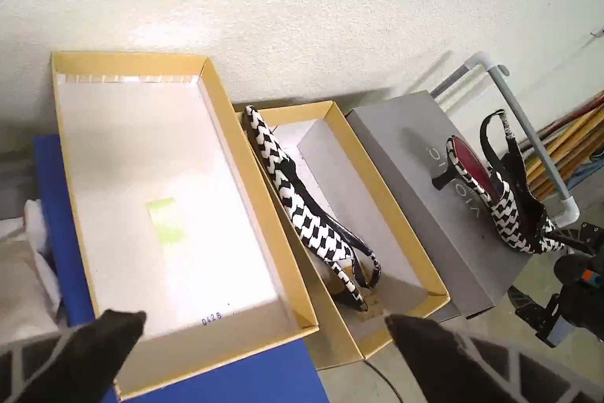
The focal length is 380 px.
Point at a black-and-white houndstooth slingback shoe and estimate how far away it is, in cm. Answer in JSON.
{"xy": [335, 245], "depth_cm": 39.1}
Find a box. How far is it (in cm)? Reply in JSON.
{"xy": [182, 239], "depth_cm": 30.9}
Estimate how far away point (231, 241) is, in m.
0.325
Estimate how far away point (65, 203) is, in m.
0.297
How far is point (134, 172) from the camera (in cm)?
31.9
